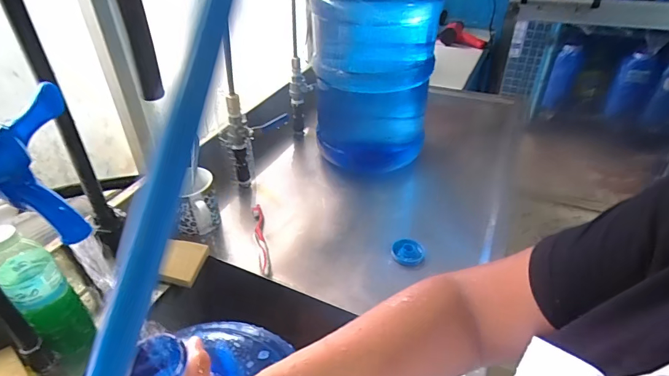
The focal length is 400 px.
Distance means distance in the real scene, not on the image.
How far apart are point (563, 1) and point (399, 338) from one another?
2240 mm

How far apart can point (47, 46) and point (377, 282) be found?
66.6 cm

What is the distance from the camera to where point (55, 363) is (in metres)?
0.534

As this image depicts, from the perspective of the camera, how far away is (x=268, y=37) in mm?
1342

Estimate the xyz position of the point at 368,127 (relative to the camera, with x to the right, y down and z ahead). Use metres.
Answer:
(0.079, -0.143, 0.942)

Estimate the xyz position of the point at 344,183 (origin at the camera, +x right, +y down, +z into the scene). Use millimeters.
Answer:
(21, -10, 868)

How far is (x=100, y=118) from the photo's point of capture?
0.735m

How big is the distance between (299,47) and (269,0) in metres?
0.221

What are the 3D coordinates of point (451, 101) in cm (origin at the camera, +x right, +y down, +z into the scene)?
(32.9, -24.2, 112.7)

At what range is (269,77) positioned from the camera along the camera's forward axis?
1.516 metres

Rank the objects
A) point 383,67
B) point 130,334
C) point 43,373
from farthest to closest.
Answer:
1. point 383,67
2. point 43,373
3. point 130,334

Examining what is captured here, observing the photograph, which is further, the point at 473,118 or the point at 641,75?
the point at 641,75

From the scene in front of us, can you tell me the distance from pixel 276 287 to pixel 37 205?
0.430 metres

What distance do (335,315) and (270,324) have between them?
108 millimetres

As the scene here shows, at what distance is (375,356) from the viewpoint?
305 millimetres

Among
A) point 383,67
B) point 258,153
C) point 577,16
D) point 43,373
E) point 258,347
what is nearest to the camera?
point 258,347

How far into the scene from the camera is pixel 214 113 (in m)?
0.834

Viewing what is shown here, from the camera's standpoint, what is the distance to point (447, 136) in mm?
985

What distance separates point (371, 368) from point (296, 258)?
0.389m

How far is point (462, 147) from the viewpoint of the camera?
3.215ft

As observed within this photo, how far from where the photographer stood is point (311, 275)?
0.654 metres

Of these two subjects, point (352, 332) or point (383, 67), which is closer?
point (352, 332)

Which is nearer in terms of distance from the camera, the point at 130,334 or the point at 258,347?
the point at 130,334
